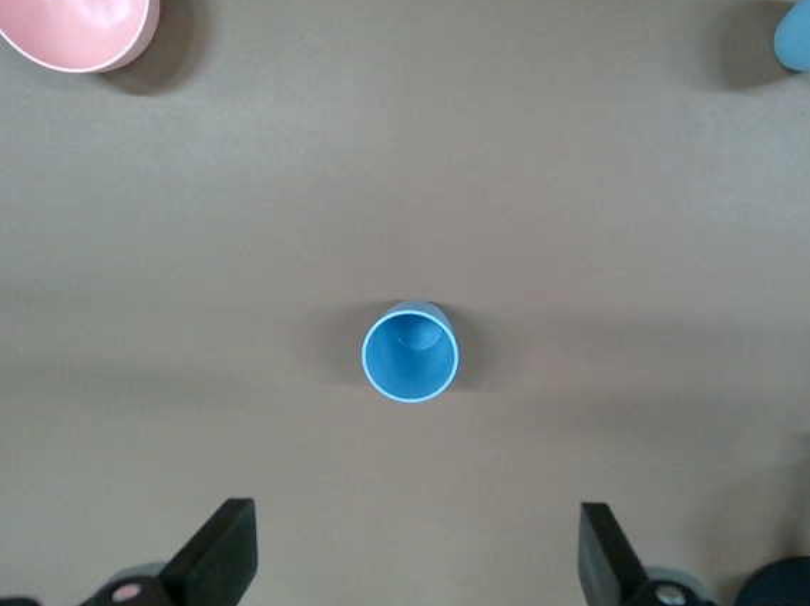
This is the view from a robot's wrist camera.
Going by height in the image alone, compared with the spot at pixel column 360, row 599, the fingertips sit higher.
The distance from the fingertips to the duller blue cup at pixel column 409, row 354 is 0.378 m.
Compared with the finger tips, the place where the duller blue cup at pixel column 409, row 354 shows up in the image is higher.
